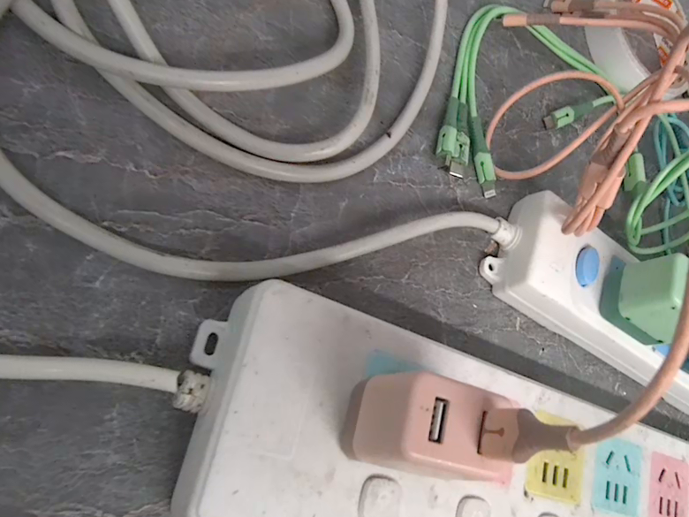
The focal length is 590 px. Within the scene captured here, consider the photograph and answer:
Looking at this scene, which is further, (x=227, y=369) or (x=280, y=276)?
(x=280, y=276)

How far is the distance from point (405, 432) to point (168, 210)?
11.6 centimetres

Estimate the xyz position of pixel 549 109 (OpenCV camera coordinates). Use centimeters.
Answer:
(12.2, -8.2, 33.5)

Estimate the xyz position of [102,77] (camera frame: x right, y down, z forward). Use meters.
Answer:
(-0.078, -0.057, 0.233)

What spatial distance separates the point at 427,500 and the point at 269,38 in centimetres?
18.5

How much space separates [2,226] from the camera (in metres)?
0.210

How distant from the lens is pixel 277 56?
26.4 cm

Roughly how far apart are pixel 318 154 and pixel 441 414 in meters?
0.119

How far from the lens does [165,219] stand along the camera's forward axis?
23.0cm

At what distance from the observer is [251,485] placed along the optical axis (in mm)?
191

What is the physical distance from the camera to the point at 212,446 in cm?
19.0

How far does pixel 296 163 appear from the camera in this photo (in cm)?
25.1

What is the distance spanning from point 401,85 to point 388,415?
0.165m

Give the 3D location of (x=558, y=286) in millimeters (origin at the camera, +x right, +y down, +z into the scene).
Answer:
(103, 12, 267)

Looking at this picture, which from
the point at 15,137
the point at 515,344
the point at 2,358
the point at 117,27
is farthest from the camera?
the point at 515,344

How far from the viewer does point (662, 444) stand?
0.275 meters

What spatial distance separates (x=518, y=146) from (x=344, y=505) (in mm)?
203

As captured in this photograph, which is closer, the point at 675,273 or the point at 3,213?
the point at 3,213

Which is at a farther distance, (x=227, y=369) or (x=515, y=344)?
(x=515, y=344)

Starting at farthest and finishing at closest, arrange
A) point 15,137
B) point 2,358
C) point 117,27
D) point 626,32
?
point 626,32
point 117,27
point 15,137
point 2,358

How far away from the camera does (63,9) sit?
22.6 cm

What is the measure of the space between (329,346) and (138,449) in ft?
0.220

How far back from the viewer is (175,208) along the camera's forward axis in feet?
0.763
